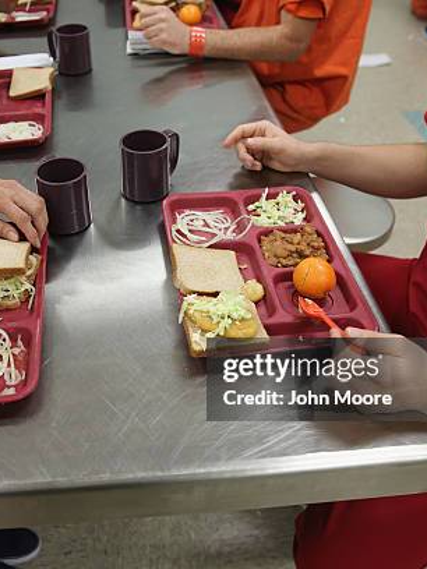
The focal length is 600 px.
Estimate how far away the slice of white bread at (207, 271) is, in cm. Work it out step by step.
Endpoints: (172, 271), (241, 273)
True size ≈ 13.2 cm
Size in pixels = √((241 − 172)² + (273 − 271)²) = 69 px
Distance from the camera = focal length × true size / size in pixels = 600 × 13.2 / 69 = 114.8 cm
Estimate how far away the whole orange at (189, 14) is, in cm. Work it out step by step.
Endpoints: (176, 14), (202, 14)
True size ≈ 9.2 cm
Size in pixels = 202 − 176 = 26 px
Distance from the camera = focal length × true size / size in pixels = 600 × 9.2 / 26 = 212.3 cm
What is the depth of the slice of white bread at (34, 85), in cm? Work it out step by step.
Endpoints: (10, 83), (53, 82)
True size ≈ 12.9 cm
Size in pixels = √((53 − 10)² + (83 − 82)²) = 43 px
Distance from the camera = focal length × true size / size in pixels = 600 × 12.9 / 43 = 180.0 cm
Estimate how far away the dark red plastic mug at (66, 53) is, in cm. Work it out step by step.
Endpoints: (69, 23), (69, 76)
True size ≈ 17.0 cm
Size in pixels = 76 − 23 = 53 px
Distance from the camera = focal length × true size / size in pixels = 600 × 17.0 / 53 = 192.5 cm
